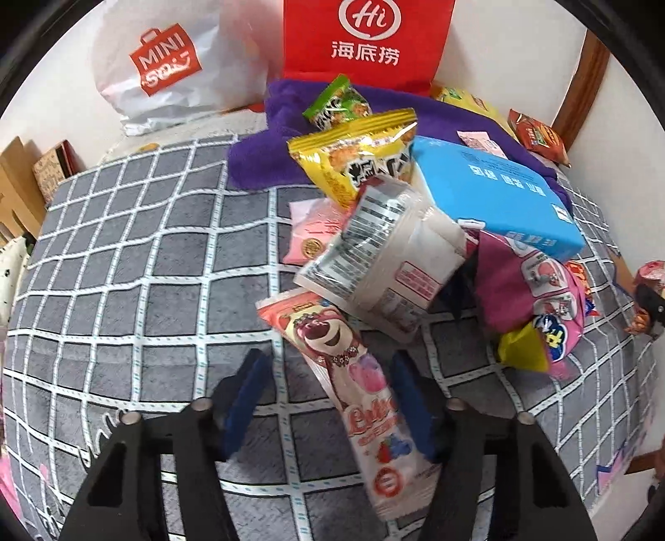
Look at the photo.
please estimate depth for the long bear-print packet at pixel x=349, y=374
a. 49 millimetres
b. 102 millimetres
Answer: b
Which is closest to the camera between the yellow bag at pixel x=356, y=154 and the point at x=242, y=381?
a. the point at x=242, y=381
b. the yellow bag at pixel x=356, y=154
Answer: a
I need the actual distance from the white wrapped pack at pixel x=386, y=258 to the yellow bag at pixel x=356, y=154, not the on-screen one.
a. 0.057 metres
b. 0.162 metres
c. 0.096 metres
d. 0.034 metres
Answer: a
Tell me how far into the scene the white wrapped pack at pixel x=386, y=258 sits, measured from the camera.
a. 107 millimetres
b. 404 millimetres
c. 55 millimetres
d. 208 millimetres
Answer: a
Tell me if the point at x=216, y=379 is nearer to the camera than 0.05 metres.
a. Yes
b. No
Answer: b
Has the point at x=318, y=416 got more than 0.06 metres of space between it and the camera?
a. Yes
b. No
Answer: a
